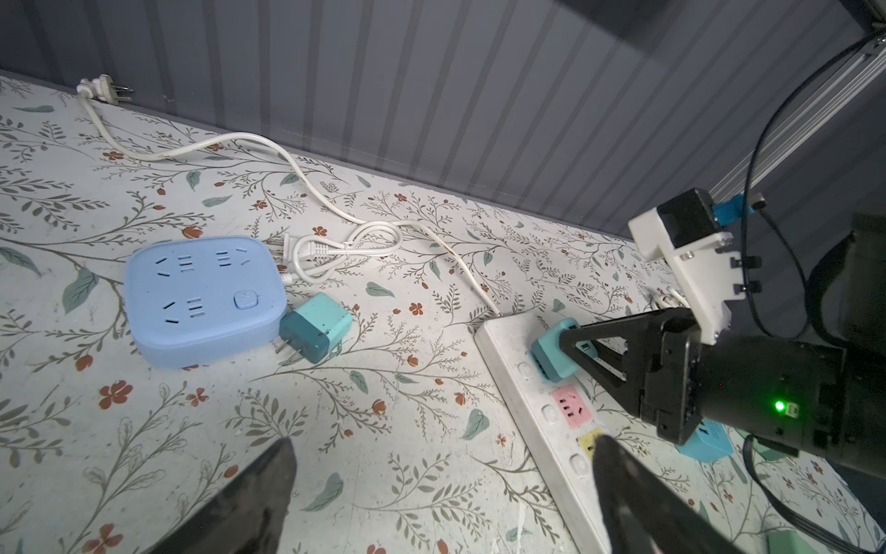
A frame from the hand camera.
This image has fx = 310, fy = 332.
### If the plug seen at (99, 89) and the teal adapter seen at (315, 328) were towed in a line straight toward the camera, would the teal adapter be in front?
yes

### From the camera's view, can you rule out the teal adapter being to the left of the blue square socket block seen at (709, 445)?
no

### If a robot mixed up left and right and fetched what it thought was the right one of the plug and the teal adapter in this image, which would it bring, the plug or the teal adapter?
the plug

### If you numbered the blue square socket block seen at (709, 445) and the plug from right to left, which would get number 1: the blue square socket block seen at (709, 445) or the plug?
the blue square socket block

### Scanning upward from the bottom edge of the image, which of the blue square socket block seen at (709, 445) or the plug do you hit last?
the plug

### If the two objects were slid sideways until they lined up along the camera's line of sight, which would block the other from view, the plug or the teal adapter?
the teal adapter

